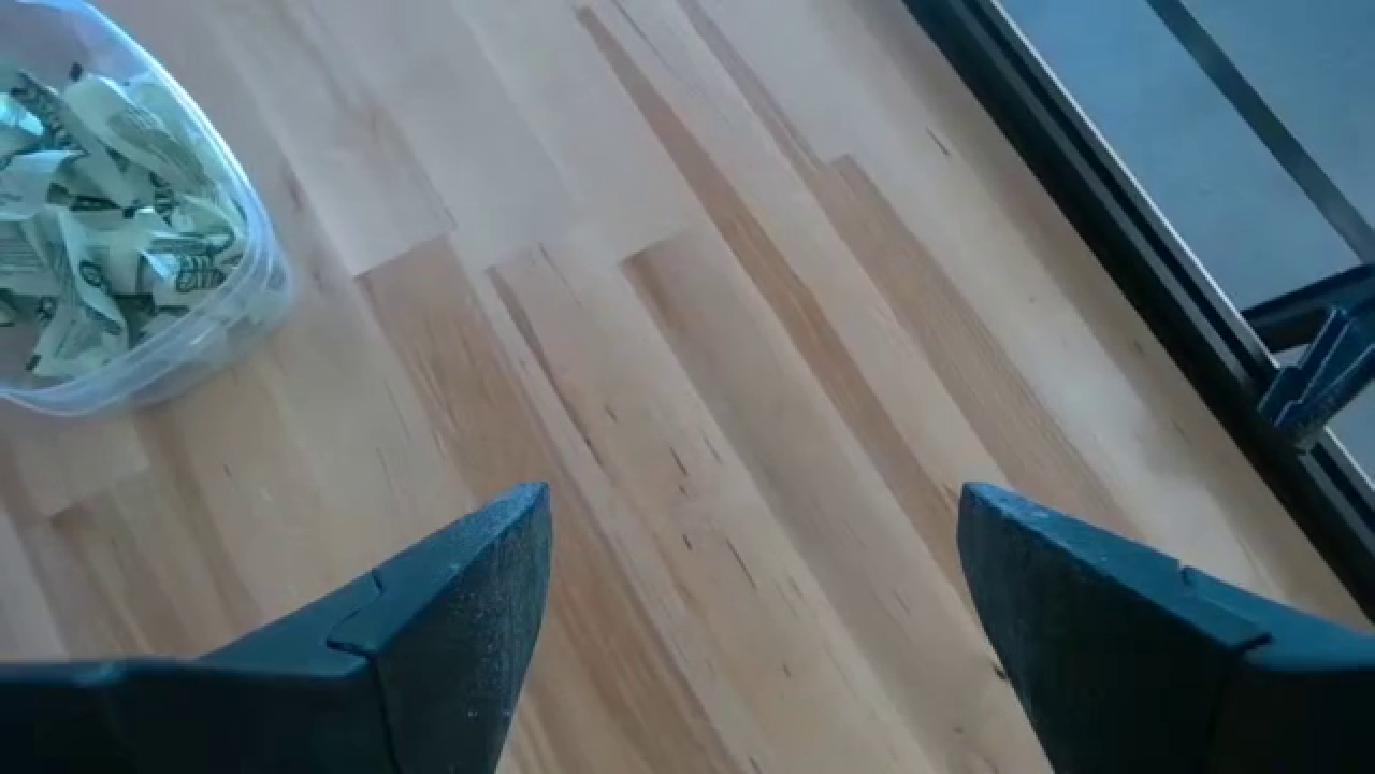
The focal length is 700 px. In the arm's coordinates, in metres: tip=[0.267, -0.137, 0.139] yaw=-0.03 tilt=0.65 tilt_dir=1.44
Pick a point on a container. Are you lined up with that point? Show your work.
Container: pixel (59, 33)
Spot straight below the gripper: (697, 557)
Gap right in the picture ≈ -0.199 m
Gap up in the picture ≈ 0.146 m
Picture right, in the arm's axes = (cos(yaw), sin(yaw)) = (cos(-0.03), sin(-0.03)) = (1.000, -0.030)
Picture up, in the arm's axes = (-sin(yaw), cos(yaw)) = (0.030, 1.000)
Move = gap right × picture right + gap up × picture up = -0.199 × (1.000, -0.030) + 0.146 × (0.030, 1.000) = (-0.195, 0.152) m
New position = tip + move = (0.267, -0.137) + (-0.195, 0.152) = (0.072, 0.015) m
Length of the move = √((-0.195)² + 0.152²) = 0.247 m
Lined up (within 0.02 m)? 0.247 ≥ 0.02, so no
